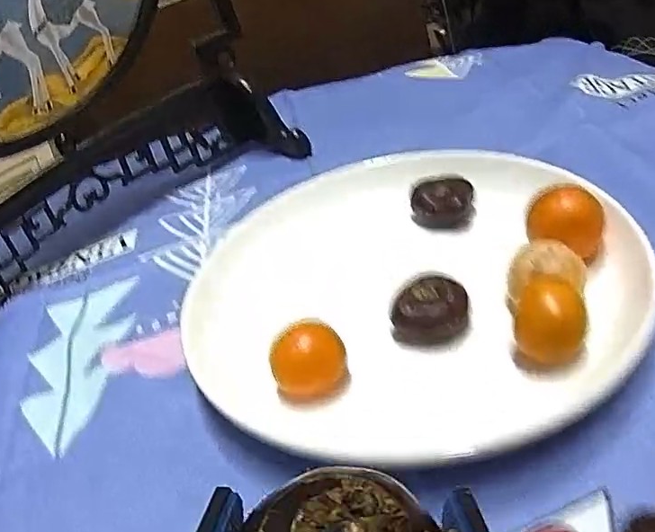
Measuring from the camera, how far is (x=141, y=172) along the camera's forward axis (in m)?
0.51

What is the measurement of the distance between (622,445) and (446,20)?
110.9 cm

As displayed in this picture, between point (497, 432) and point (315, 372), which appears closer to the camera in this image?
point (497, 432)

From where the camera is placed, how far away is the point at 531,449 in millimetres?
217

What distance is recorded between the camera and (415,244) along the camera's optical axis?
13.73 inches

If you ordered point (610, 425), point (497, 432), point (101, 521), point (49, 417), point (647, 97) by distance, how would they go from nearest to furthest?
point (497, 432) < point (610, 425) < point (101, 521) < point (49, 417) < point (647, 97)

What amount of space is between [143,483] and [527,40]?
1199 mm

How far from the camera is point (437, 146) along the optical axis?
0.47 metres

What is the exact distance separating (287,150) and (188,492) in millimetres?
371

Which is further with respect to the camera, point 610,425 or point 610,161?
point 610,161

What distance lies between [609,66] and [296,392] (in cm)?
54.1

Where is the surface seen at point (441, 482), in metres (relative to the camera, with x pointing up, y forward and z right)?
(-0.090, 0.216, 0.048)

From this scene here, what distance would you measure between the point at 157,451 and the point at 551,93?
48.2 cm

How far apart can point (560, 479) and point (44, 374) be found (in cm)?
33.5

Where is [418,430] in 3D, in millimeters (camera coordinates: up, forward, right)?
(-72, 233, 40)

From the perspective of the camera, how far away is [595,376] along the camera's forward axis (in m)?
0.21

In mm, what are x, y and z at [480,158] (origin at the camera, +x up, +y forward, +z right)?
(77, 370, 105)

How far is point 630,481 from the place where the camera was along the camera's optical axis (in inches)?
7.51

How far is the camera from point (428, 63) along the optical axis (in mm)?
679

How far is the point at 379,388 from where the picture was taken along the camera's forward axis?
25.9cm

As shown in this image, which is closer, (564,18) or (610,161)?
(610,161)

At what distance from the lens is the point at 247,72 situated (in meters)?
1.19

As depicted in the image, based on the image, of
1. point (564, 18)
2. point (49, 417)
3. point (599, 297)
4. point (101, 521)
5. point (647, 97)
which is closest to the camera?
point (101, 521)
